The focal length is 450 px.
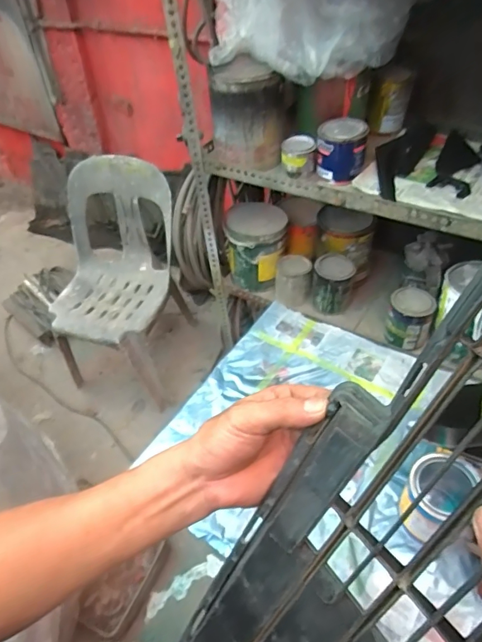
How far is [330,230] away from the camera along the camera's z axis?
1165 millimetres

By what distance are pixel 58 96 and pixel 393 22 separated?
4.956ft

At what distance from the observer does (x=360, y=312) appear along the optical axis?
1213 mm

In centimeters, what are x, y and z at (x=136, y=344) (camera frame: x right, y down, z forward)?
(-33.3, 7.5, 142.6)

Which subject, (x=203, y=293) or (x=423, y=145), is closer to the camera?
(x=423, y=145)

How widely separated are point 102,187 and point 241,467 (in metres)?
1.333

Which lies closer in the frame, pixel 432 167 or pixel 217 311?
pixel 432 167

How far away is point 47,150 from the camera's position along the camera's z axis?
2219 millimetres

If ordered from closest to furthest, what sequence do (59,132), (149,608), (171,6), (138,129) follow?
1. (171,6)
2. (149,608)
3. (138,129)
4. (59,132)

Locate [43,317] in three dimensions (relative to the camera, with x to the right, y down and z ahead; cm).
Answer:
(-79.4, -1.2, 179.8)

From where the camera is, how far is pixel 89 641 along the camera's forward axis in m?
1.100

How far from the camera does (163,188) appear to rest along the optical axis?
1401 millimetres

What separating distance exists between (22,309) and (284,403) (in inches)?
71.36

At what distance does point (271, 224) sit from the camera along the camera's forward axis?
117.7 centimetres

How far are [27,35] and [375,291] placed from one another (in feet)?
5.213

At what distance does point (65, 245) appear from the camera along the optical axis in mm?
2239

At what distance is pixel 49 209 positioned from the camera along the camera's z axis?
239.6cm

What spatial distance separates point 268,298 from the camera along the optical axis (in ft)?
4.209

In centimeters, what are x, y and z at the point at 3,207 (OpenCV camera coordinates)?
(-135.7, -64.9, 256.1)

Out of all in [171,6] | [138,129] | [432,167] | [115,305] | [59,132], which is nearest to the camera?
[171,6]

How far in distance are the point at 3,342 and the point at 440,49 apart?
1.872 m

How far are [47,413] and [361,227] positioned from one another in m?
1.303

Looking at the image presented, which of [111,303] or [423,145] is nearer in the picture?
[423,145]
